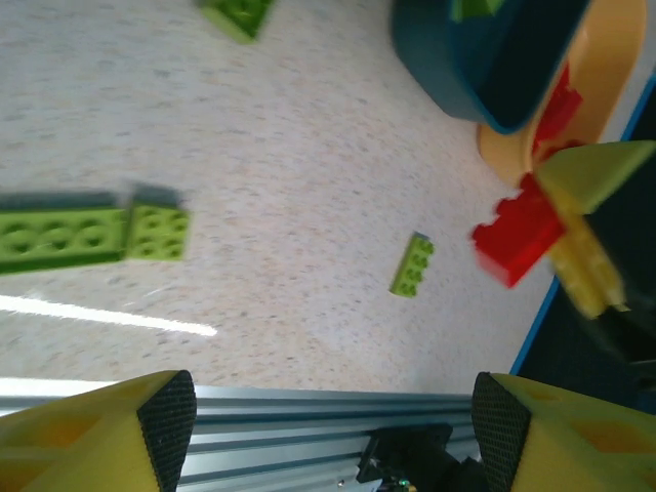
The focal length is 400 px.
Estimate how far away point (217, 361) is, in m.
0.309
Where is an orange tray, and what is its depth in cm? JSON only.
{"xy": [572, 115], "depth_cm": 47.0}
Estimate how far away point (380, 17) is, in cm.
30.3
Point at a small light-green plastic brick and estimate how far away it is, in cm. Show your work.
Location: (420, 248)
Endpoints: (401, 295), (425, 237)
Size in pixels = sqrt((425 - 401)^2 + (295 - 237)^2) = 63 px
Real size: about 6.6 cm
Distance = focal length * real size / size in pixels = 400 * 6.6 / 63 = 41.9 cm
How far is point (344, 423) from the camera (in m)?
0.448
